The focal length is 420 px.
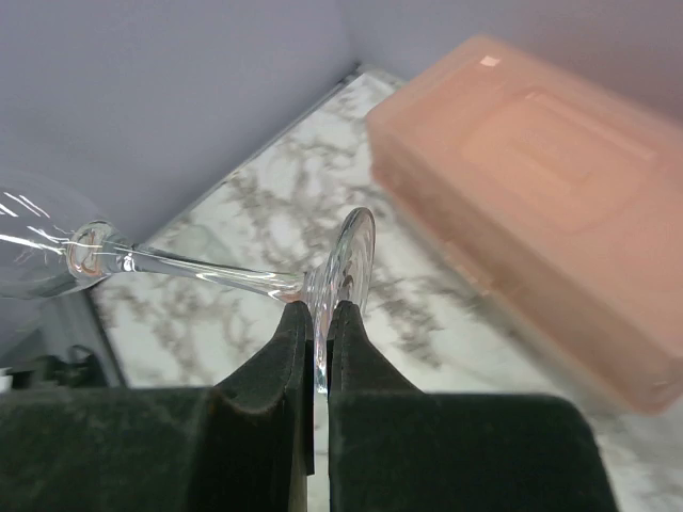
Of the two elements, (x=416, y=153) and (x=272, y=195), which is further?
(x=272, y=195)

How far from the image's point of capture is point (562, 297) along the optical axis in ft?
1.233

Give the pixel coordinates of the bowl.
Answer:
(32,245)

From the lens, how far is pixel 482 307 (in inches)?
22.01

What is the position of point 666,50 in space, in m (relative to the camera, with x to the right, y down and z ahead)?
(0.318, -0.205, 0.410)

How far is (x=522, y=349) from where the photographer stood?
0.518 m

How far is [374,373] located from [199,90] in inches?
31.05

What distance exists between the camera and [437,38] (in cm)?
67.5

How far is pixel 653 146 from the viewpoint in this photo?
0.362 m

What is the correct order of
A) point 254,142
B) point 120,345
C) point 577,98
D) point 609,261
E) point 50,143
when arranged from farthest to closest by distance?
point 254,142
point 120,345
point 50,143
point 577,98
point 609,261

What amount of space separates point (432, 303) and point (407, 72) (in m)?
0.491

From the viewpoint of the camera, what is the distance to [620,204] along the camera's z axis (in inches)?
13.67

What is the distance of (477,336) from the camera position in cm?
54.2

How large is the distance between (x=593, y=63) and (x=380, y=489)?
0.586m

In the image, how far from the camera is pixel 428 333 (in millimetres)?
565

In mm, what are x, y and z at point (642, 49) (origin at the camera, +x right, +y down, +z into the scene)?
(308, -215, 427)

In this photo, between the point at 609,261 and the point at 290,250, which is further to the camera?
the point at 290,250

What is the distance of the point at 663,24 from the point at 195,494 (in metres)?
0.538
